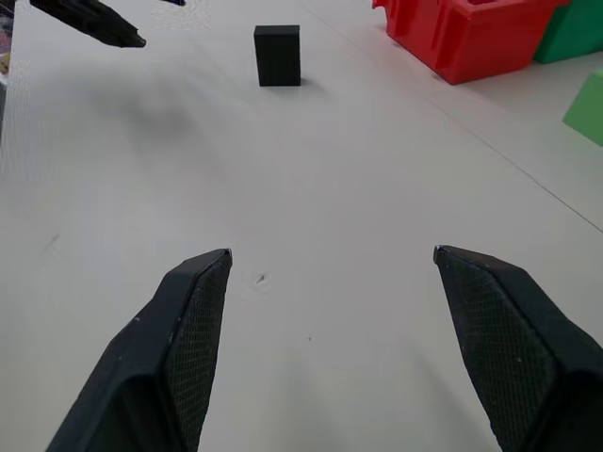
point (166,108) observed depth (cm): 36.0
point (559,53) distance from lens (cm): 40.7
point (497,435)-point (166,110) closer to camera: point (497,435)
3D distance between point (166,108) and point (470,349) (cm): 35.3
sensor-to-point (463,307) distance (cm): 8.7
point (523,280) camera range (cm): 7.3
